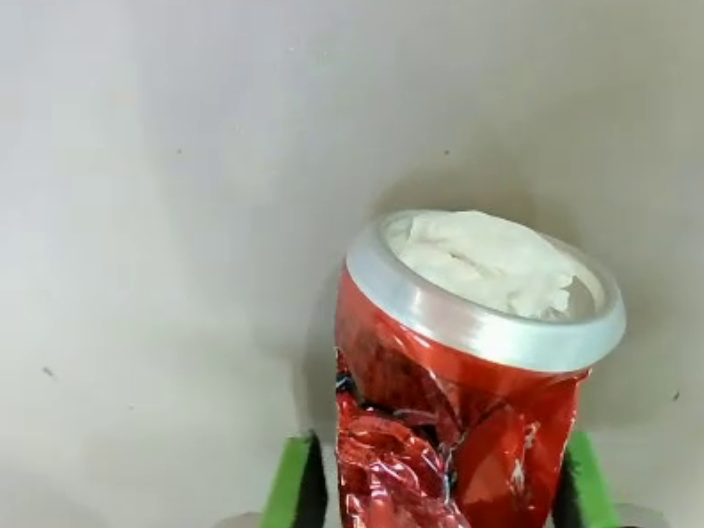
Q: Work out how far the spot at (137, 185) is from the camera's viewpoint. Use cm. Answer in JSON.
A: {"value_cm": 13.5}
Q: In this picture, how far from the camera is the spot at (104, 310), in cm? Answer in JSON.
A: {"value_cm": 15.1}
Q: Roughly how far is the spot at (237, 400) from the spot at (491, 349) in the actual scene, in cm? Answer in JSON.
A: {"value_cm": 8.2}
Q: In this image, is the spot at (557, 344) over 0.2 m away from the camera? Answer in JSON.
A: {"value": false}
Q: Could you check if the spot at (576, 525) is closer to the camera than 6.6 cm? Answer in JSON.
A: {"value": false}
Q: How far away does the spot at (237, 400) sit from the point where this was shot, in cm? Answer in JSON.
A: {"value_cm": 16.0}
